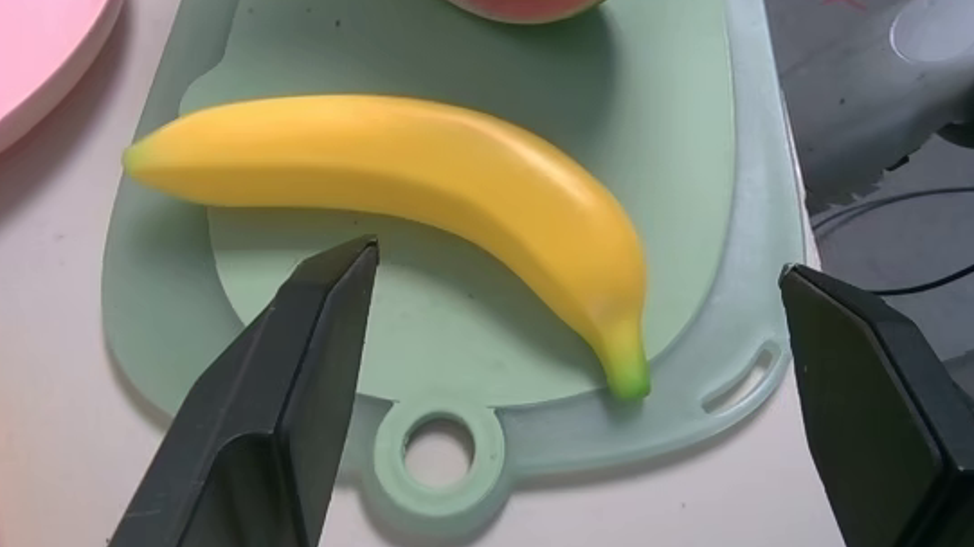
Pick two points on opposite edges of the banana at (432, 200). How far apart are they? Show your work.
Real span ≈ 14.0 cm
Edges: (221, 106), (645, 296)
Span in the image = √((645 − 221)² + (296 − 106)²) = 465 px
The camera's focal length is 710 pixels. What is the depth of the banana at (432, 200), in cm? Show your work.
Depth = focal length × real span / span in the image = 710 × 14.0 / 465 = 21.4 cm
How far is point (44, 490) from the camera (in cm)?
20.0
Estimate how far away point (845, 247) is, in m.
1.16
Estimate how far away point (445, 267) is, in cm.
22.7
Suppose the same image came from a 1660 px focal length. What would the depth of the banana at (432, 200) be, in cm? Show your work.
Depth = focal length × real span / span in the image = 1660 × 14.0 / 465 = 50.0 cm
